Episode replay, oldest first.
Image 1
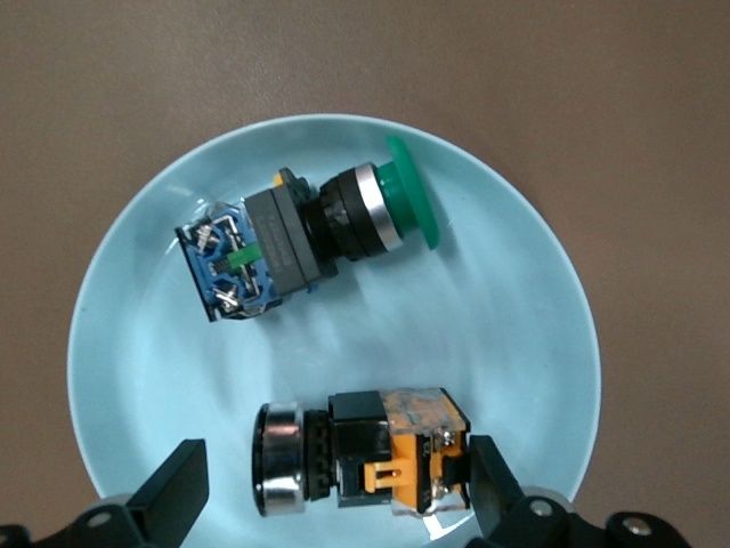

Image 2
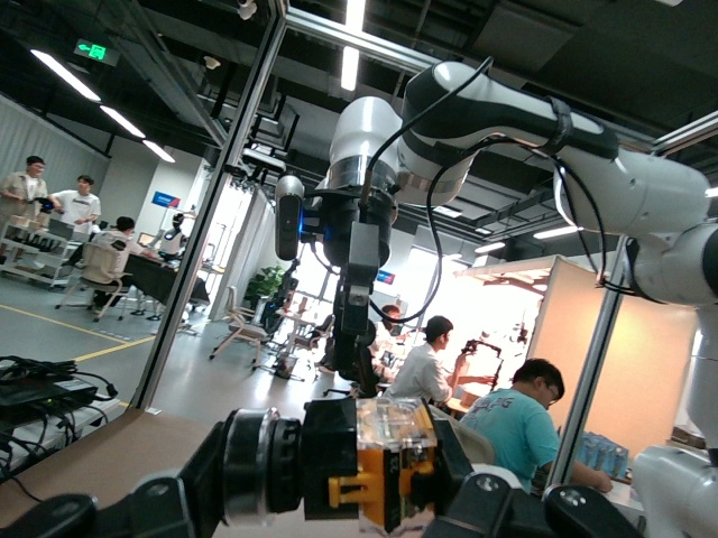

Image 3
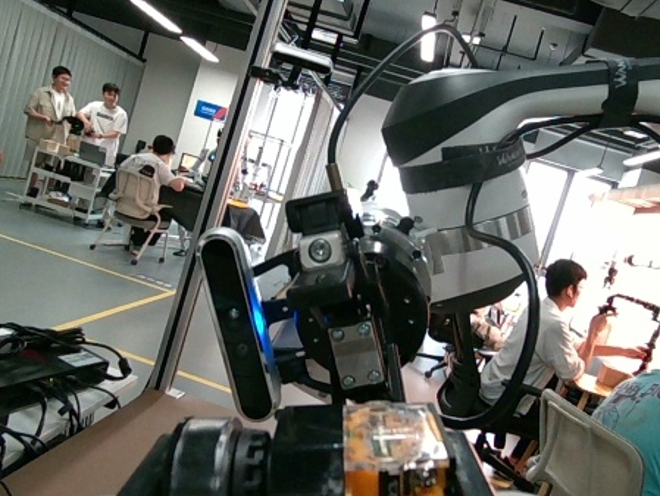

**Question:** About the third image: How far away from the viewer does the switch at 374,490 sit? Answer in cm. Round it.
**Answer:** approx. 12 centimetres

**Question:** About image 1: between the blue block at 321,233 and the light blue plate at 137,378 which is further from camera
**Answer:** the light blue plate

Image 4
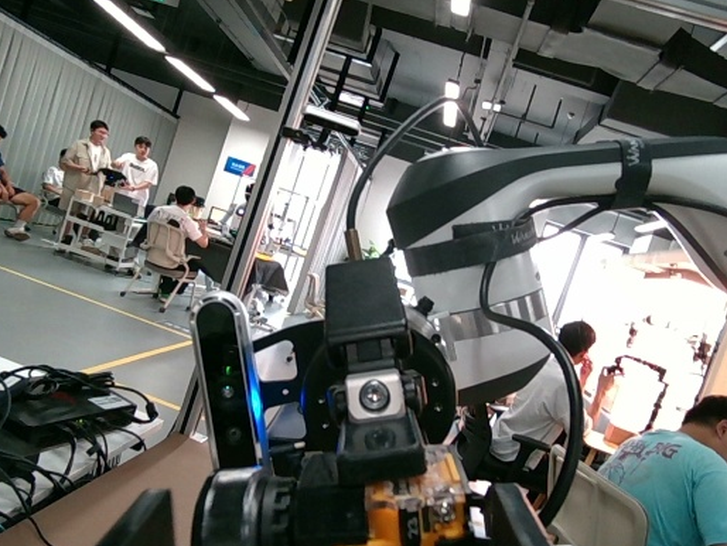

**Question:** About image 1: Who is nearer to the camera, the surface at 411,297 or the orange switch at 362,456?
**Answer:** the orange switch at 362,456

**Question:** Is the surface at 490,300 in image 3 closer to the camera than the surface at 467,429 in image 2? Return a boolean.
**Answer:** true

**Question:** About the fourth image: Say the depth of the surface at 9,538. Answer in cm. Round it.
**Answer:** approx. 71 centimetres

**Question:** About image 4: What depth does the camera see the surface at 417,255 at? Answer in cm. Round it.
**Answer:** approx. 41 centimetres

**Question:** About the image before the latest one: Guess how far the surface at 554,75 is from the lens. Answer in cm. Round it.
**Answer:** approx. 37 centimetres

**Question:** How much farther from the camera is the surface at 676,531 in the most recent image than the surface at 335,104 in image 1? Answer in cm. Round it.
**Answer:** 142 centimetres

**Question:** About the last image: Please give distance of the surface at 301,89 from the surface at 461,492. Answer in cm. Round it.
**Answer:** approx. 108 centimetres

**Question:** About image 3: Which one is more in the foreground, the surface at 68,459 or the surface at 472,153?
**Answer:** the surface at 472,153

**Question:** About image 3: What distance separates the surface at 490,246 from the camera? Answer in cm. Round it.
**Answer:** approx. 39 centimetres

